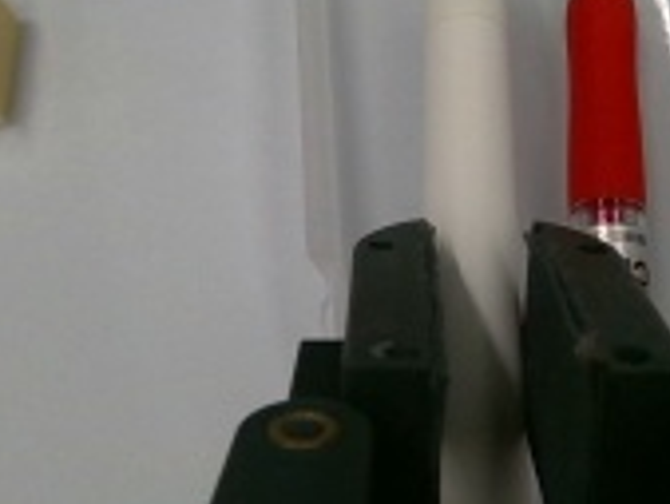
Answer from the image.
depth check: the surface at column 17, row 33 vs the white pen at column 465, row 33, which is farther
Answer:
the surface at column 17, row 33
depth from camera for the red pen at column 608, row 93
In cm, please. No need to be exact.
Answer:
13 centimeters
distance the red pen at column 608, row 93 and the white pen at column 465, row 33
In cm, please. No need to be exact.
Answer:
4 centimeters
